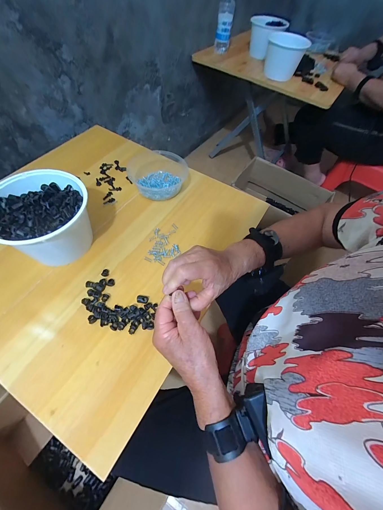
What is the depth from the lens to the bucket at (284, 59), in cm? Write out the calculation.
Edge pixels: (290, 32), (281, 82)
Actual size across the view ≈ 21.5 cm
Size in pixels = √((290 - 281)² + (82 - 32)²) = 51 px
Focal length ≈ 220 px
Depth = focal length × actual size / size in pixels = 220 × 21.5 / 51 = 92.7 cm
